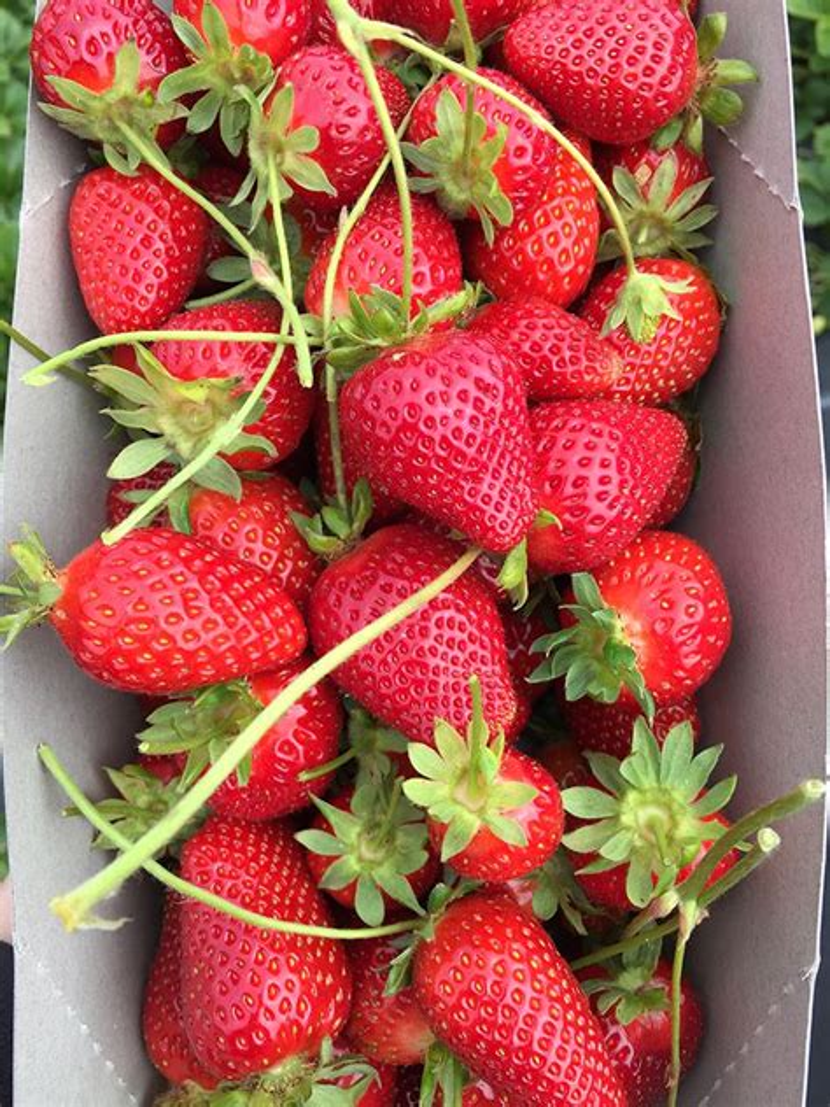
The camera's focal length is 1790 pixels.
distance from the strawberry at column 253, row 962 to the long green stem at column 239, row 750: 83 millimeters
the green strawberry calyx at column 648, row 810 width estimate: 31 millimeters
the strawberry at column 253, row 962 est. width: 29 millimeters
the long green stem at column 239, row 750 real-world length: 76 millimeters
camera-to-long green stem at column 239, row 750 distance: 259 millimeters
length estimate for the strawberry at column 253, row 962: 46 millimeters
